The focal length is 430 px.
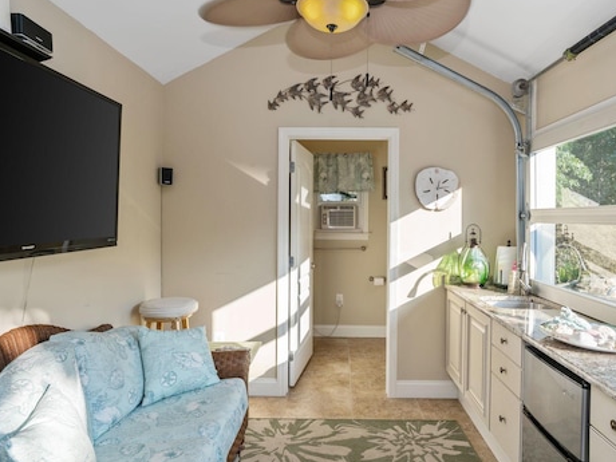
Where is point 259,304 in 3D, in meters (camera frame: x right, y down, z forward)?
(-0.38, 0.58, 3.41)

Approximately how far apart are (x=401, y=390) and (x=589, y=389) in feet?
6.57

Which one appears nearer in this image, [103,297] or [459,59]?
[103,297]

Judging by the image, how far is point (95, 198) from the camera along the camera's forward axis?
222 centimetres

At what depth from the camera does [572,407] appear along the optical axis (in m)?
1.55

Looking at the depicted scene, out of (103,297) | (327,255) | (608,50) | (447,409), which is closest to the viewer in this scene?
(608,50)

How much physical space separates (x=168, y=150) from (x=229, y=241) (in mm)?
849

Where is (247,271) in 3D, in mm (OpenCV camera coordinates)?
(-470, 314, 3413)

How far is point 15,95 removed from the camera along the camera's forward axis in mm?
1641

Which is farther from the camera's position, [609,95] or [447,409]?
[447,409]

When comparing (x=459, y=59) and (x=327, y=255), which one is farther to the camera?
(x=327, y=255)

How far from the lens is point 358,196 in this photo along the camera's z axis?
16.5ft

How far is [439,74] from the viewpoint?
3.20m

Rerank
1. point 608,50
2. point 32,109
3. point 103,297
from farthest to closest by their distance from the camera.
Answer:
point 103,297
point 608,50
point 32,109

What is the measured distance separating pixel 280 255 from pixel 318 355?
1548 millimetres

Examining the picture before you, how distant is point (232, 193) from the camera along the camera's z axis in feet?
11.1

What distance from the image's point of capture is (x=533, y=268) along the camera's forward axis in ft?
10.0

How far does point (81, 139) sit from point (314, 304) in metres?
3.52

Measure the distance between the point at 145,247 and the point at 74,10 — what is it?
152cm

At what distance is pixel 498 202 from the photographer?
327 cm

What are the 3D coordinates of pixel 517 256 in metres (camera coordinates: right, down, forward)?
(1.54, 0.19, 3.09)

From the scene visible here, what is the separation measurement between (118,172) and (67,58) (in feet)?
2.00

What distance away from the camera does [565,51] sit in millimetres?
2371
